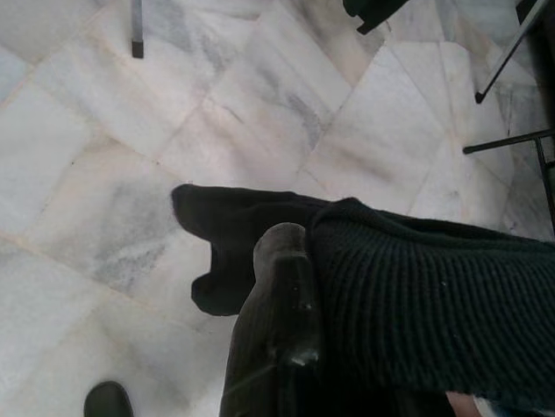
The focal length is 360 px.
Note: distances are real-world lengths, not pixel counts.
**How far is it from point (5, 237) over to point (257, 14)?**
about 0.749 meters

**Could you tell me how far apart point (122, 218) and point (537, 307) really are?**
about 0.710 meters

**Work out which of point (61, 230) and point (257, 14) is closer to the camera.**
point (61, 230)

